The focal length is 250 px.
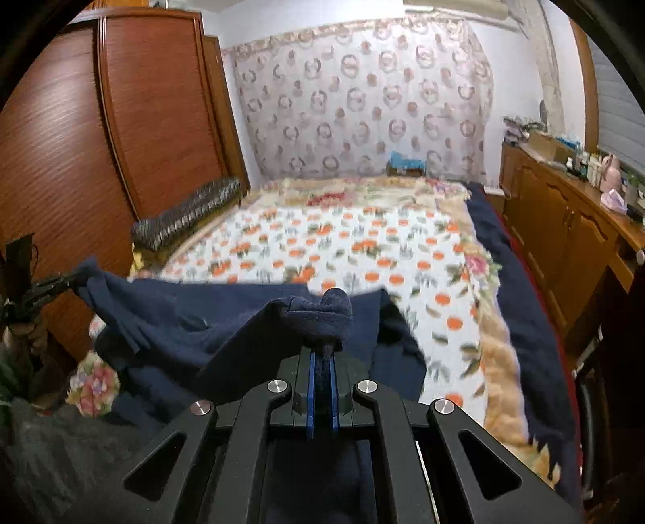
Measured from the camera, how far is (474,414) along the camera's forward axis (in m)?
0.144

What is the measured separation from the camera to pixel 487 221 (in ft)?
2.778

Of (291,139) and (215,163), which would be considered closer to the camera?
(215,163)

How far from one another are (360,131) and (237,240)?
1.926 metres

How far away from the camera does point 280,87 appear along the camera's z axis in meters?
1.763

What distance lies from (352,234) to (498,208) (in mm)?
2053

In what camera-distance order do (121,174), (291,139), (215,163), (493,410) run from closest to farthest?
(493,410), (121,174), (215,163), (291,139)

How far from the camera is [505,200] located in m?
1.634

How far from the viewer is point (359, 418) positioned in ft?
0.213

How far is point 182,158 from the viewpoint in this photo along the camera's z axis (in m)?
1.042

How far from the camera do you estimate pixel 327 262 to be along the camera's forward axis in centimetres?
34.3

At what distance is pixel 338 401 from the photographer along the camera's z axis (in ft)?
0.234

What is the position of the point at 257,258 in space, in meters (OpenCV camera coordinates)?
(-0.097, -0.025, 0.375)

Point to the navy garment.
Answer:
(226, 310)

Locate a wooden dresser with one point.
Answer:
(564, 218)

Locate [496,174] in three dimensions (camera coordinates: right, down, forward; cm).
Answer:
(156.6, -89.9, 167.3)

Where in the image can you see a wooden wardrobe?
(133,113)

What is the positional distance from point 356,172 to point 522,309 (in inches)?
76.38

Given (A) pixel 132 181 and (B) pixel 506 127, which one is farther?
(B) pixel 506 127

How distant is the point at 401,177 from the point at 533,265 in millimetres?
1085

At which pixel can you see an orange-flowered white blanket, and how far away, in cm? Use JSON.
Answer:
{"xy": [363, 246], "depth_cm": 36.0}
